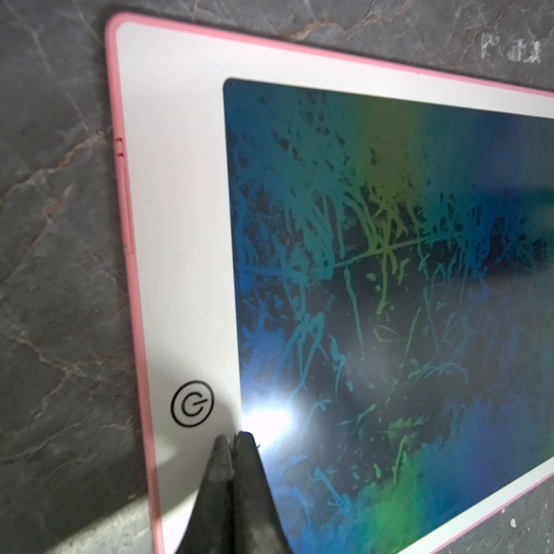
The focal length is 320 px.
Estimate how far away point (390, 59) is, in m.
0.11
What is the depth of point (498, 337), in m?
0.15
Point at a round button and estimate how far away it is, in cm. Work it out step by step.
Pixel: (193, 405)
Edge pixels: (192, 380), (192, 427)
Size in the image = 427 - 380 = 47 px
Real size ≈ 1.3 cm
Depth = focal length × real size / size in the image = 320 × 1.3 / 47 = 8.9 cm
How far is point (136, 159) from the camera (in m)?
0.08
